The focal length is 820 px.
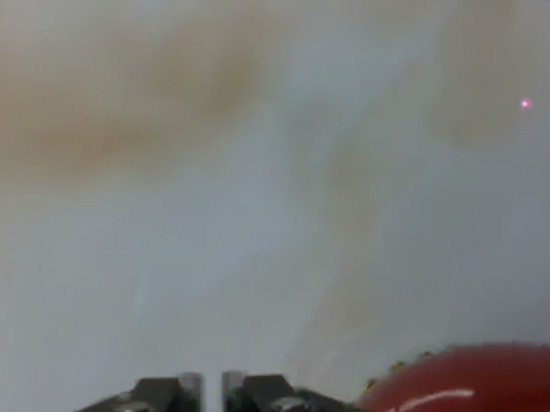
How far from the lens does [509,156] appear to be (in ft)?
1.226

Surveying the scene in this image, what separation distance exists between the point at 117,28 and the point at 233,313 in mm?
140

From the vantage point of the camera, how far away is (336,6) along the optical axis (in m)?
0.366

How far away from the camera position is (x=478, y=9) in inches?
14.50

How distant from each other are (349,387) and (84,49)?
0.195m

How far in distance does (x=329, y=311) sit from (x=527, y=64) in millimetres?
141

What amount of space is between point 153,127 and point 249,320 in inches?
3.86

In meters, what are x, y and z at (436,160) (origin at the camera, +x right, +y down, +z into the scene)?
(0.072, -0.021, 0.373)

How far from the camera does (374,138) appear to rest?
37.1 centimetres

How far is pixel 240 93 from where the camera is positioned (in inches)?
14.47

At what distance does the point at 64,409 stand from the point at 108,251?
7.5 centimetres

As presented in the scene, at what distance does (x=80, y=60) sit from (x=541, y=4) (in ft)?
0.682

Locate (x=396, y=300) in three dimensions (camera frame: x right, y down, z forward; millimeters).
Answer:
(55, 42, 378)

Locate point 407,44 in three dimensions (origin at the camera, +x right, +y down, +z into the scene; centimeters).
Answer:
(5.9, -7.2, 36.8)

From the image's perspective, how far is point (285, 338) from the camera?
378 millimetres

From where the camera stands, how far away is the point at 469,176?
1.226 ft

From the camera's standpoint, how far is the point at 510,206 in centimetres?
37.5

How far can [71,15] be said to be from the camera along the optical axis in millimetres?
362
